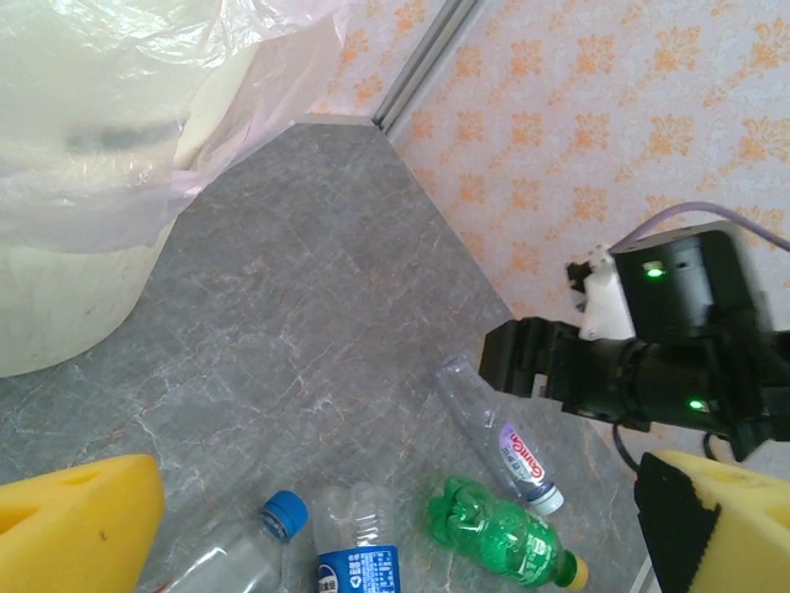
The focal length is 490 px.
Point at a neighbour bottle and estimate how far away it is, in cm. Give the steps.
Location: (352, 519)
Edges: (317, 543), (394, 536)
Apparent size = sqrt((394 - 317)^2 + (543 - 536)^2) = 77 px
Physical size ≈ 5.7 cm
Distance from the camera = focal length * physical size / apparent size = 490 * 5.7 / 77 = 36.3 cm
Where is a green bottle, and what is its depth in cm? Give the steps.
Location: (484, 528)
Edges: (492, 571), (525, 510)
Apparent size = sqrt((525 - 492)^2 + (571 - 510)^2) = 69 px
Physical size ≈ 5.7 cm
Distance from the camera = focal length * physical size / apparent size = 490 * 5.7 / 69 = 40.5 cm
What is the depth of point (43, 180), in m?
0.162
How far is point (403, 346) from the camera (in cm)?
54.5
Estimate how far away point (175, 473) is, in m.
0.350
